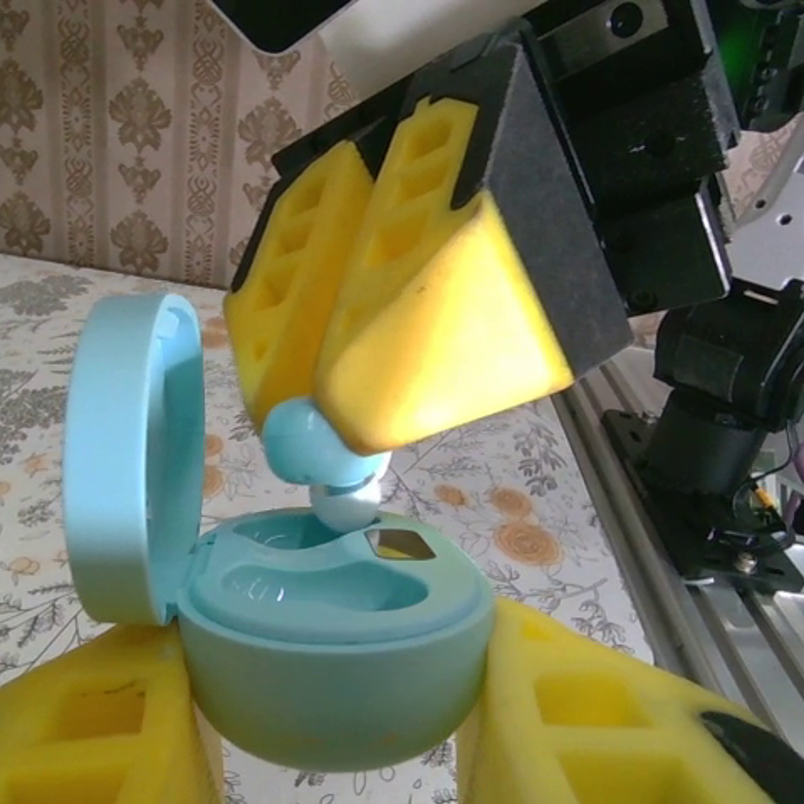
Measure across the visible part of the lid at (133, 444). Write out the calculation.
True span ≈ 3.5 cm
Opposite edges: (133, 296), (133, 623)
Apparent span = 623 - 296 = 327 px
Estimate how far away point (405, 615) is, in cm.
6.9
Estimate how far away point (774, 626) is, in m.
0.34
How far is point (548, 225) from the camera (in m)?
0.10
